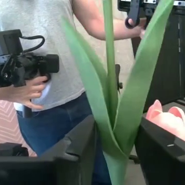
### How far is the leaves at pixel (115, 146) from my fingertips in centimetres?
2.1 cm

